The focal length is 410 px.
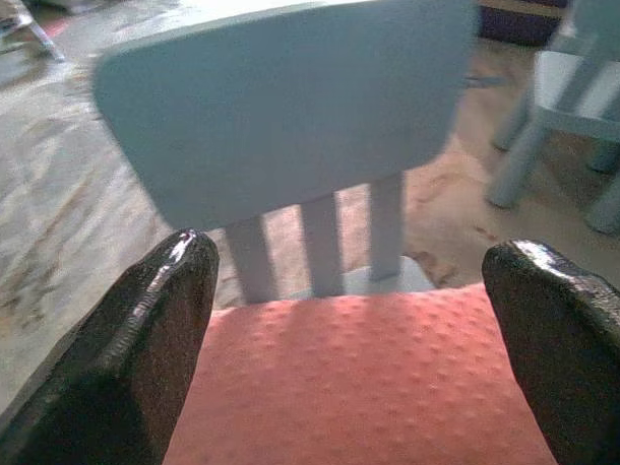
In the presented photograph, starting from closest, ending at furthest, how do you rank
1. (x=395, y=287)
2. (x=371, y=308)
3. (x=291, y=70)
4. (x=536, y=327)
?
(x=536, y=327) → (x=291, y=70) → (x=371, y=308) → (x=395, y=287)

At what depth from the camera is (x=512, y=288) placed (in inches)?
3.50

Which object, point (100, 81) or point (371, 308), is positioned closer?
point (100, 81)

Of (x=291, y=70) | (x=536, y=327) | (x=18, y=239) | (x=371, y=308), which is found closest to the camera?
(x=536, y=327)

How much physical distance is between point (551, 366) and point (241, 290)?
447 mm

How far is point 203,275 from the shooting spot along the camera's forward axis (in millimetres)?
92

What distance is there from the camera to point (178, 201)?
0.404 meters

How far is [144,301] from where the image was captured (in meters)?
0.068

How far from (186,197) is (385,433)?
292 millimetres

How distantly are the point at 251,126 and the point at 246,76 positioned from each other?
4.6 cm

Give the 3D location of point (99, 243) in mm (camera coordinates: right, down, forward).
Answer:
(-515, 26, 1012)

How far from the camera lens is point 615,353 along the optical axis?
60mm

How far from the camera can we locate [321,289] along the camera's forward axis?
0.559 m

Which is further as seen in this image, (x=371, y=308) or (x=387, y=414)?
(x=371, y=308)

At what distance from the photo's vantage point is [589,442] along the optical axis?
6.7 cm

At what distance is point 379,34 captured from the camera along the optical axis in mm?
384

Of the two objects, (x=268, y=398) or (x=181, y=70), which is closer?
(x=181, y=70)

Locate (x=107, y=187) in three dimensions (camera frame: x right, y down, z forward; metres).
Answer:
(-0.552, -0.123, 1.129)

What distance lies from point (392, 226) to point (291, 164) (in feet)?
0.609

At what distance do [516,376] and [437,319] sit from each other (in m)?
0.382

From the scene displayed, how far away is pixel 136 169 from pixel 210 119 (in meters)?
0.080

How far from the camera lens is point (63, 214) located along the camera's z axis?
1.069 meters

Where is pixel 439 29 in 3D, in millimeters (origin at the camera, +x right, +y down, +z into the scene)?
(128, -200, 403)
